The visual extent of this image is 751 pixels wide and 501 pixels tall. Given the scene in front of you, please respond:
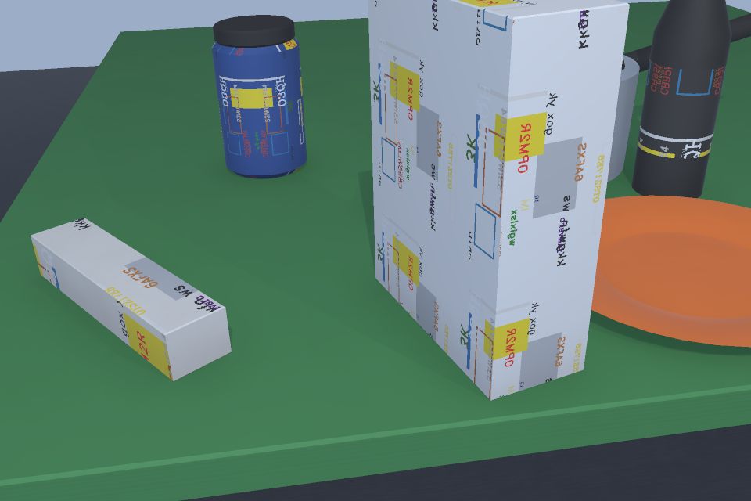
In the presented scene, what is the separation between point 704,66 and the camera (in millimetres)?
611

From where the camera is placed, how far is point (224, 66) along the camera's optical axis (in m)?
0.687

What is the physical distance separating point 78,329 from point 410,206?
23.5 cm

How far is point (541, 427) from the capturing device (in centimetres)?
42.9

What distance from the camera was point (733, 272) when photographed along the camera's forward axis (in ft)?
1.798

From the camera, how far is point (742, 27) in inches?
29.85

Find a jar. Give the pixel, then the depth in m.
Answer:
[260,95], 0.691 m

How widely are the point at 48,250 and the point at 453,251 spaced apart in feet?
0.971

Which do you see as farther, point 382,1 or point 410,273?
point 410,273

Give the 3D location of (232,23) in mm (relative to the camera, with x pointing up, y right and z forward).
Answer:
(205, -129, 696)

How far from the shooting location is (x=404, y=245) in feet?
1.638

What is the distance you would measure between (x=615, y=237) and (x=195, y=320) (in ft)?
1.085

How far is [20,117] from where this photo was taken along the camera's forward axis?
392.9 centimetres

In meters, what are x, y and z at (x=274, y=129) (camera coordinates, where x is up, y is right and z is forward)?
(0.112, -0.093, 0.709)

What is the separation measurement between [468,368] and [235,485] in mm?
147

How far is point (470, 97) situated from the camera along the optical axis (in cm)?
38.3

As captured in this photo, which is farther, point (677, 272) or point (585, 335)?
point (677, 272)
